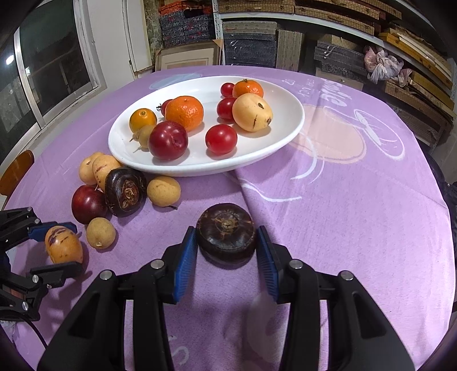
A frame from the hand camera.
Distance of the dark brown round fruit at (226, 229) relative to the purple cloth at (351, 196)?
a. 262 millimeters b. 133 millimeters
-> b. 133 millimeters
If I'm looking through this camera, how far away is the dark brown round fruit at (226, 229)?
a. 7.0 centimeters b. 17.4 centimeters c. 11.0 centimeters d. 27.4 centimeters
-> c. 11.0 centimeters
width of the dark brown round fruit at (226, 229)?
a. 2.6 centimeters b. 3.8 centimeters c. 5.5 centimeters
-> b. 3.8 centimeters
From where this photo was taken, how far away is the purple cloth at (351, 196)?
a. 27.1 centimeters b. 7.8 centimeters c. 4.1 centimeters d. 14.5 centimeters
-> d. 14.5 centimeters
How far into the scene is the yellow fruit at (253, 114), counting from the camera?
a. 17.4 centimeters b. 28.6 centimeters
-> a. 17.4 centimeters
